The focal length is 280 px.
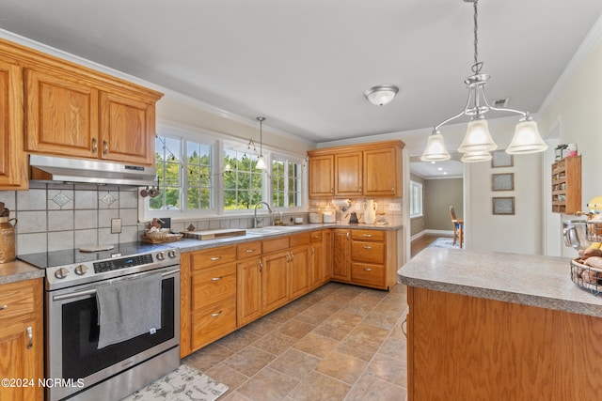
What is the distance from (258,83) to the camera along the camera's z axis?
2.55 m

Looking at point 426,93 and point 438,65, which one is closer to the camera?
point 438,65

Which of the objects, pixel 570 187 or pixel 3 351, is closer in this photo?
pixel 3 351

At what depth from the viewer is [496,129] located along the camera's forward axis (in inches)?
147

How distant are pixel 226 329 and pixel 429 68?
283cm

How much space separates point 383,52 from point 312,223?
298cm

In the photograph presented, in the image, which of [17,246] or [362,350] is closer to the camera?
[17,246]

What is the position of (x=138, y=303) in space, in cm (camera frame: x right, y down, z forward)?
(-105, 67, 179)

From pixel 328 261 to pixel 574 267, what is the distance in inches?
121

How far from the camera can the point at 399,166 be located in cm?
410

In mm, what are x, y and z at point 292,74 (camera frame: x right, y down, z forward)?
(-77, -1088, 2393)

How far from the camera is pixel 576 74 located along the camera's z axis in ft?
7.13

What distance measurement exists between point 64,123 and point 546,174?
4.90m

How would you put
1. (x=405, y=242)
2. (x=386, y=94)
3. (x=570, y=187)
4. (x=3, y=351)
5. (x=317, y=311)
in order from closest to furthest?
(x=3, y=351) < (x=570, y=187) < (x=386, y=94) < (x=317, y=311) < (x=405, y=242)

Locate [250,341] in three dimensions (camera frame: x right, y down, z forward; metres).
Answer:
(-0.45, 1.27, 2.48)

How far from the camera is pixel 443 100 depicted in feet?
9.89

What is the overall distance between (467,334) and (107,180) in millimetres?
2386

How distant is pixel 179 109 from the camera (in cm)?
282

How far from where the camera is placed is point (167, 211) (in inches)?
108

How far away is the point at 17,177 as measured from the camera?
1638mm

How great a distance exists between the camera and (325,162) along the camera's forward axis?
458 cm

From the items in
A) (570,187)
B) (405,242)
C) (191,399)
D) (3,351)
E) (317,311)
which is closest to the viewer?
(3,351)

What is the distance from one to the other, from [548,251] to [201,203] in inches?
168
